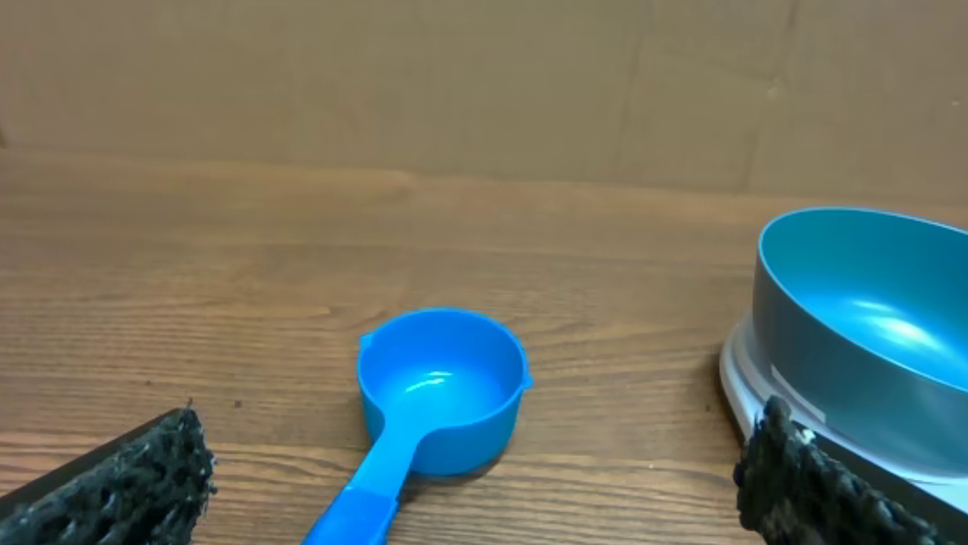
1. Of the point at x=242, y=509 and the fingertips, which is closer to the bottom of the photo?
The point at x=242, y=509 is closer to the bottom edge than the fingertips.
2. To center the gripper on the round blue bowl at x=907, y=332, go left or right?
Right, that's it.
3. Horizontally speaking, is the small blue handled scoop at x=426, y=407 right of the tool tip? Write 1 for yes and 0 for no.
0
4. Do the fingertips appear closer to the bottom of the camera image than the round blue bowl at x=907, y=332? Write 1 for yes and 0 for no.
1.
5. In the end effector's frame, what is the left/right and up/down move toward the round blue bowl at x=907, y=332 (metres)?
It's 0.257 metres right and 0.129 metres down in the gripper's frame.
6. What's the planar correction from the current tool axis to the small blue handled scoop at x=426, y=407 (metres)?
Move 0.034 metres left and 0.153 metres down.
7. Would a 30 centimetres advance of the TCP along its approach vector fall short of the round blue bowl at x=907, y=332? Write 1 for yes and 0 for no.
0
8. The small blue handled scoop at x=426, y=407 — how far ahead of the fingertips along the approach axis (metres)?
Still 0.176 metres.
